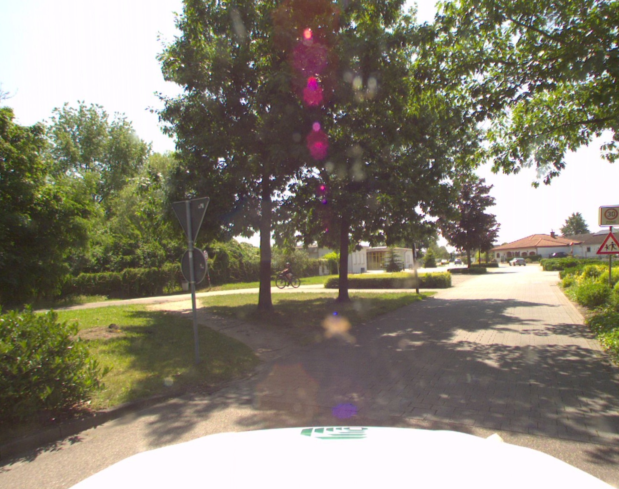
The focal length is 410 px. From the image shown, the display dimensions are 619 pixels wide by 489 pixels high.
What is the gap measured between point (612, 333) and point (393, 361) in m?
3.82

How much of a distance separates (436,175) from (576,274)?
12.7 meters

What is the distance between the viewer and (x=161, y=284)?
26.0m

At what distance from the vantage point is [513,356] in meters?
6.44

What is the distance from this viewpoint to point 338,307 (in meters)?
14.1

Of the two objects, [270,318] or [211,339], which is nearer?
[211,339]

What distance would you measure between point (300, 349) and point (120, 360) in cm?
315

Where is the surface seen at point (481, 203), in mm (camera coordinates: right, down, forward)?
(17892, -4138, 42489)

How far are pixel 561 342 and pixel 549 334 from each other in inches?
34.9

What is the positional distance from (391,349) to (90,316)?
10349 mm

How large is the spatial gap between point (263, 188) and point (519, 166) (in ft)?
25.0

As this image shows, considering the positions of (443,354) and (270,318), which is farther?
(270,318)

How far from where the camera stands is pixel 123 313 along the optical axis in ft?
46.1

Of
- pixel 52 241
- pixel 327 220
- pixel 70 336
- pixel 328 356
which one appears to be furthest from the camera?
pixel 52 241

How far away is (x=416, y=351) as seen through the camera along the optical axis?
7.15m

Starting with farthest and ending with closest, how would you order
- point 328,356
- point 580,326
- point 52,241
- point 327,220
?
point 52,241, point 327,220, point 580,326, point 328,356

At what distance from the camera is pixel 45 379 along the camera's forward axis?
164 inches

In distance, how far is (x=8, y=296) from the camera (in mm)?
17241

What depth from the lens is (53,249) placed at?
1944 centimetres

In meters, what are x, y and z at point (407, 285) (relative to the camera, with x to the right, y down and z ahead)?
(5.53, 2.31, 23.06)

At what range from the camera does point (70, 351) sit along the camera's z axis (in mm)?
4612

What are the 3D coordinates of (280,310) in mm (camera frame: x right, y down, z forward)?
(-891, 2072, 13086)

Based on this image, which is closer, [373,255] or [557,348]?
[557,348]
